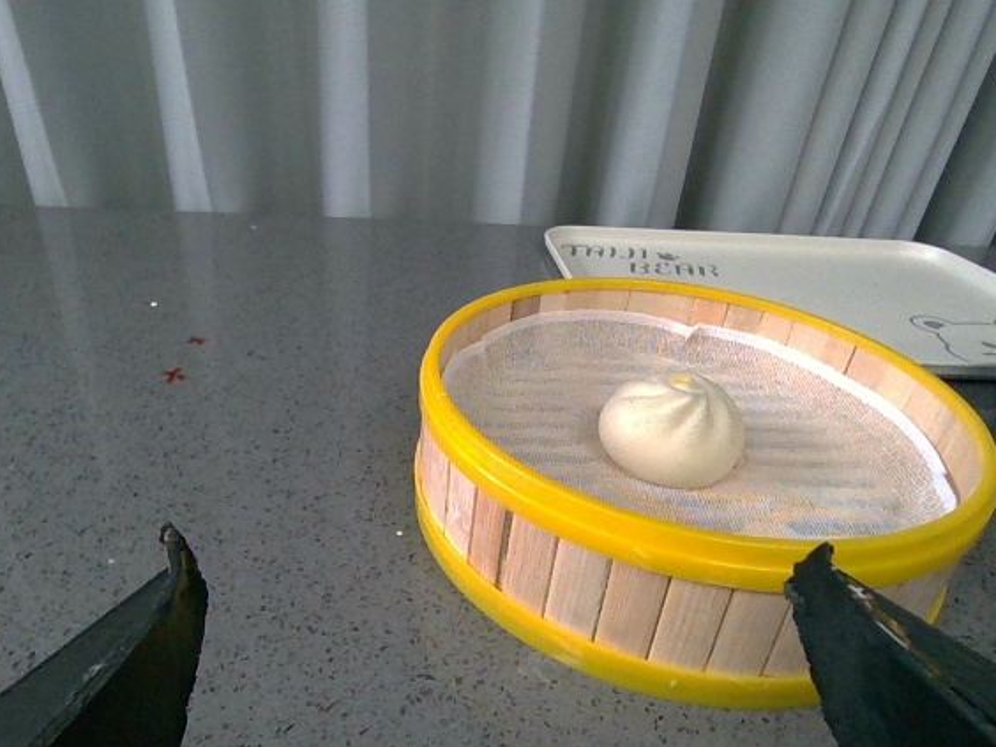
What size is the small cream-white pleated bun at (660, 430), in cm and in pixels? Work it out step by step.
Real size ≈ 5.7 cm
Edge pixels: (599, 430), (744, 430)
Size in the image = 744 - 599 = 145 px
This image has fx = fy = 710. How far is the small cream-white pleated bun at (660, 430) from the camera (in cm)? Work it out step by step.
Distance from the camera = focal length × real size / size in the image = 710 × 5.7 / 145 = 27.9 cm
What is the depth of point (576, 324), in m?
0.383
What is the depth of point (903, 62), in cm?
61.3
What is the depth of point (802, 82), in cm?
62.4
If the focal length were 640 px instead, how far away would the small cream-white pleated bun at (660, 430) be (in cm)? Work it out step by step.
Distance from the camera = focal length × real size / size in the image = 640 × 5.7 / 145 = 25.2 cm
